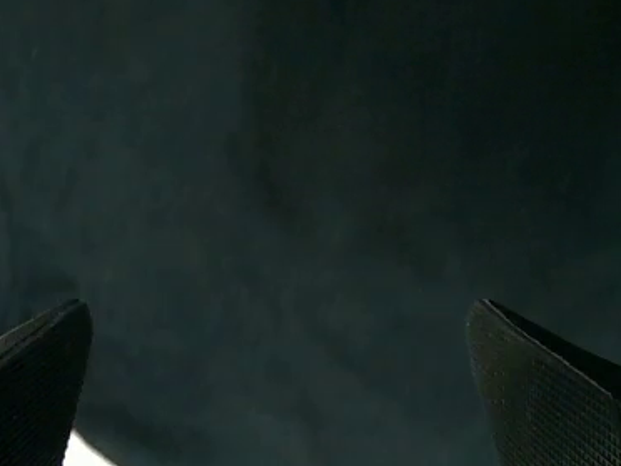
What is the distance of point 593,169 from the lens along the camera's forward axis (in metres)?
0.164

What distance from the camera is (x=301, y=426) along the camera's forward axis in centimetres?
24.8

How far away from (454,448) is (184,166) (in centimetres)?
13.1

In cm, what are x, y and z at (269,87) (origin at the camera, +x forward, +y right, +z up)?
(19.3, -1.2, 4.3)

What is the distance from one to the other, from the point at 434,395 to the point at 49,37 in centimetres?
17.6

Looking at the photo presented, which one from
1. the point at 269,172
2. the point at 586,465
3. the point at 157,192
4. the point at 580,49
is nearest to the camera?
the point at 586,465

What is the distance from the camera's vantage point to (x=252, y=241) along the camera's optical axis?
0.220 metres

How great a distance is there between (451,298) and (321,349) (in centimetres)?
5.3

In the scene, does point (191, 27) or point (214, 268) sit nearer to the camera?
point (191, 27)

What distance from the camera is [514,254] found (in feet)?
0.599

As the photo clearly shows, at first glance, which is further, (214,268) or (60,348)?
(214,268)

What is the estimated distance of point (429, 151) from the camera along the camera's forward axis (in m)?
0.180

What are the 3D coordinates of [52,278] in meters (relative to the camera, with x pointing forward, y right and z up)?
(0.271, -0.108, -0.019)

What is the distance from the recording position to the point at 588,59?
0.154 meters

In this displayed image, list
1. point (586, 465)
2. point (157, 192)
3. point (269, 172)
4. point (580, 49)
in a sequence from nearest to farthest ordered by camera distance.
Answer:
point (586, 465) < point (580, 49) < point (269, 172) < point (157, 192)

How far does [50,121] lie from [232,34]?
87mm

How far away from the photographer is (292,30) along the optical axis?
0.182 metres

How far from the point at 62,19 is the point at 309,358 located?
5.57 inches

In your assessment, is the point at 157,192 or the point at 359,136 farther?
the point at 157,192

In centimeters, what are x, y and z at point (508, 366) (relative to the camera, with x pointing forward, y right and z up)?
(13.3, 4.0, -2.7)

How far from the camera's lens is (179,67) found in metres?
0.203

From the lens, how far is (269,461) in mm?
263

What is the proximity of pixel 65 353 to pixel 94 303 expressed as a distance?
0.452ft
